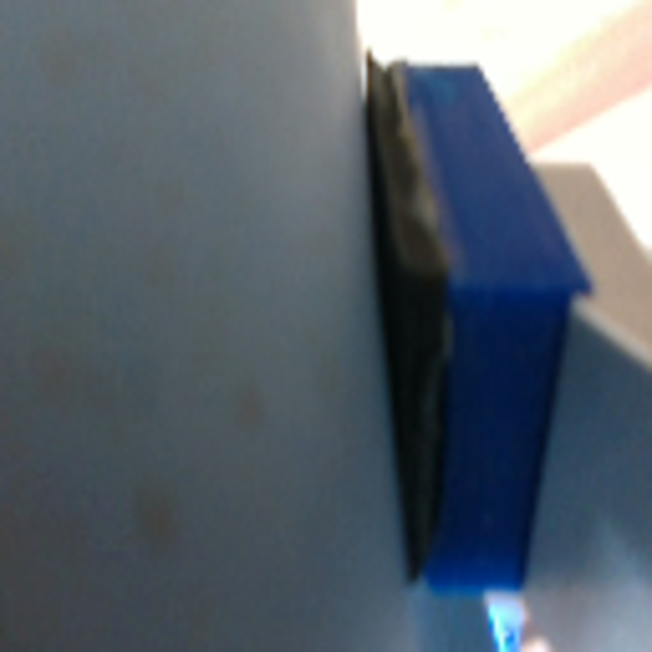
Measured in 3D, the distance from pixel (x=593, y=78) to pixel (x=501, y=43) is 51 millimetres.
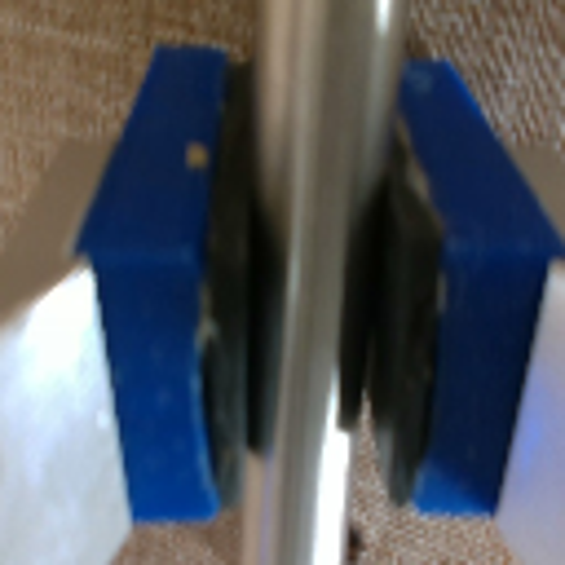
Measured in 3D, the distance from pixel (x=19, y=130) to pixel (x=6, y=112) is 8 millimetres.
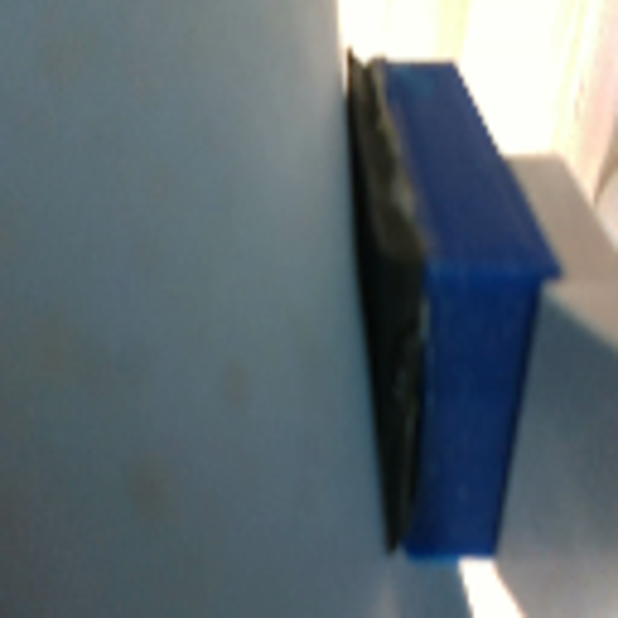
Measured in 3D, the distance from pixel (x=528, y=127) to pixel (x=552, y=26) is 65 millimetres.
